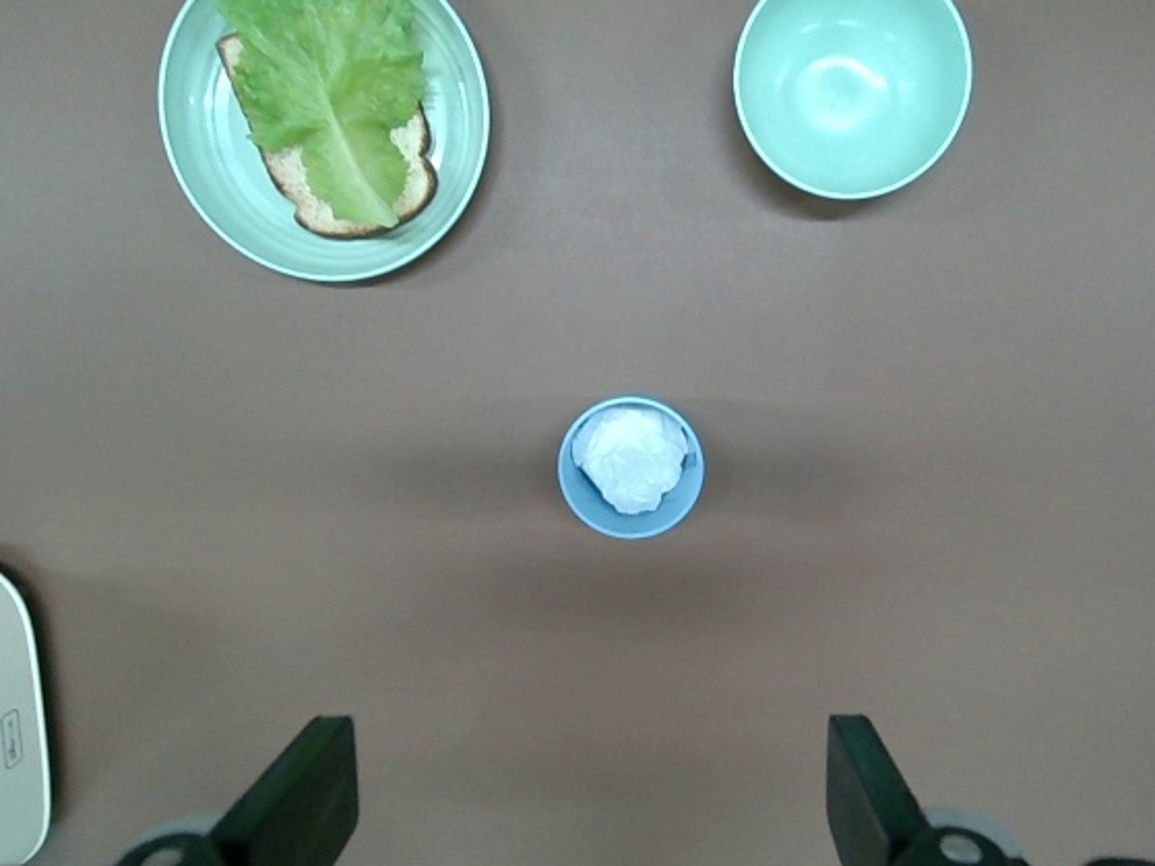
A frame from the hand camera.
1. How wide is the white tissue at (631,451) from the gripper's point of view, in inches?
I'd say 2.5 in.
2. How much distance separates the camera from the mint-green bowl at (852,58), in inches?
19.3 in or so.
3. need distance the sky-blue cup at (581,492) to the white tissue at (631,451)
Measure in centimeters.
Estimated: 4.0 cm.
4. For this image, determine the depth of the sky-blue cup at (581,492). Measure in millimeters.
Around 496 mm.
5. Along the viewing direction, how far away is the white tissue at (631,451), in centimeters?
It's roughly 49.1 cm from the lens.
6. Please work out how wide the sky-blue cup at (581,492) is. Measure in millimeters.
Approximately 90 mm.
